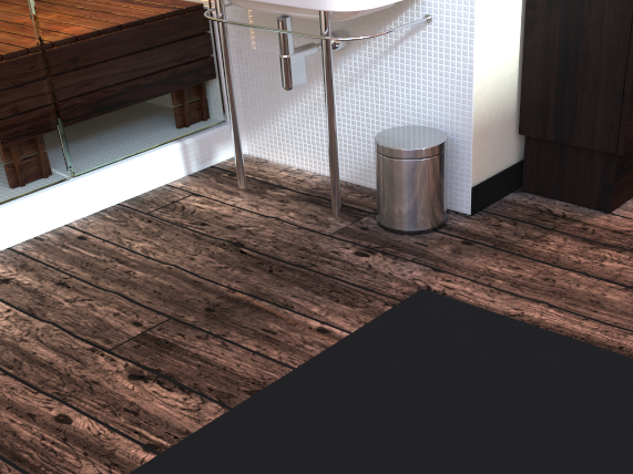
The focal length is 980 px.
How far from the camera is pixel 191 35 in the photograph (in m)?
3.43

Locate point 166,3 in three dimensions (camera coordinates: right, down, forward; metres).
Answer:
(-0.49, -0.76, 3.32)

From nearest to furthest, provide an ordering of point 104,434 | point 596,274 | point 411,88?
point 104,434, point 596,274, point 411,88

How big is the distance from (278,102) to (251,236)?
0.64 metres

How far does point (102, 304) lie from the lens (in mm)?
2703

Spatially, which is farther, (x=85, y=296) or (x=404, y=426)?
(x=85, y=296)

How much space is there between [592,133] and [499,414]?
7.58ft

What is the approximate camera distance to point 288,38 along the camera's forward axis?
2.96 m

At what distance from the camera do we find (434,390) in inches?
33.7

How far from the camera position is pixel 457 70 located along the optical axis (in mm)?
2921

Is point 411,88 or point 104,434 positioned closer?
point 104,434

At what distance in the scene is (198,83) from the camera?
3.51m

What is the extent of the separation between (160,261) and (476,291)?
36.9 inches

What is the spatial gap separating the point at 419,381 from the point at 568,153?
2.35 meters

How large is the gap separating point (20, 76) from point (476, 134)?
4.47ft

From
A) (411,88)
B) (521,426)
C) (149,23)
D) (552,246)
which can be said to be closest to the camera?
(521,426)

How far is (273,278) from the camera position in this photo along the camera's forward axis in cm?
278

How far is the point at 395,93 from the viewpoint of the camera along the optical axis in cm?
312

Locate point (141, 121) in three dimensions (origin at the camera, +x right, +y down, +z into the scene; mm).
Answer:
(-584, -384, 3366)

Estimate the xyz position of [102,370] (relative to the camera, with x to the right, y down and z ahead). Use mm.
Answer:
(-519, 325, 2394)

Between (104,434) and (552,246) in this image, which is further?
(552,246)

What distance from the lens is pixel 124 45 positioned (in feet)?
10.6

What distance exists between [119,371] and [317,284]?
2.06ft
